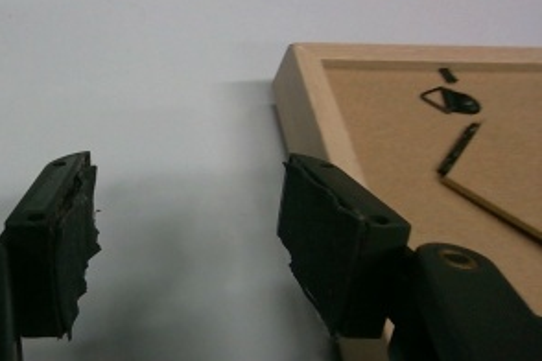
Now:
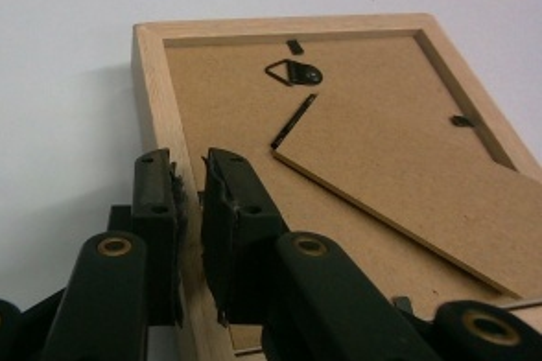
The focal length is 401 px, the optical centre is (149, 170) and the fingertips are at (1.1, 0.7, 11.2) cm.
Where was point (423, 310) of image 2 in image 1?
out of view
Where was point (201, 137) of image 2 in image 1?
[367, 157]
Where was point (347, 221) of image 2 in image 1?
[527, 255]
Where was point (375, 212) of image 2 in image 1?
out of view
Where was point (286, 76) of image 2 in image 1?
[443, 103]
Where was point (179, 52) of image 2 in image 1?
[334, 73]
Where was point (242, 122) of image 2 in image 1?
[405, 146]
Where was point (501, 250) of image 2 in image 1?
out of view
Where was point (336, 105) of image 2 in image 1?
[502, 136]
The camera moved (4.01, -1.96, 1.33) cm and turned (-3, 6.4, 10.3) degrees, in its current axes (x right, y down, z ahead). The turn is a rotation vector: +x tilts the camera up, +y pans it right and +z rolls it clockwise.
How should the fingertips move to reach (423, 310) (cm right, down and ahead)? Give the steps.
Same point in image 1: out of view, so can't triangulate
Depth ≈ 10.2 cm
Right of the camera = (x − centre x) × depth ÷ focal length = (423 − 149) × 10.2 ÷ 401 = 7.0 cm
Down from the camera = (y − centre y) × depth ÷ focal length = (310 − 170) × 10.2 ÷ 401 = 3.6 cm
Offset = (right, down, depth) − fingertips = (7.0, 3.6, 10.2) − (1.1, 0.7, 11.2) = (5.9, 2.9, -1.0) cm
Would the fingertips close on that exact spot? no
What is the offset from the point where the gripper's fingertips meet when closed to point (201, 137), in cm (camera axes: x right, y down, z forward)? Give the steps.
Same point in image 1: (367, 157)
Lens distortion: small
Corrected for the turn = (367, 157) rotated by (3, -6.4, -10.3) degrees = (306, 104)
Disparity in x = 306 − 201 = 105 px
Pixels from centre = 306 − 149 = 157 px
Depth = (focal length × move right − pixels from centre × move ahead) ÷ disparity = (401 × 4.01 − 157 × 1.33) ÷ 105 = (1608.01 − 208.81) ÷ 105 = 1399.2 ÷ 105 = 13.3 cm
Right of the camera = (x − centre x) × depth ÷ focal length = (201 − 149) × 13.3 ÷ 401 = 1.7 cm
Down from the camera = (y − centre y) × depth ÷ focal length = (137 − 170) × 13.3 ÷ 401 = -1.1 cm
Offset = (right, down, depth) − fingertips = (1.7, -1.1, 13.3) − (1.1, 0.7, 11.2) = (0.6, -1.8, 2.1) cm
Would the fingertips close on that exact spot? no
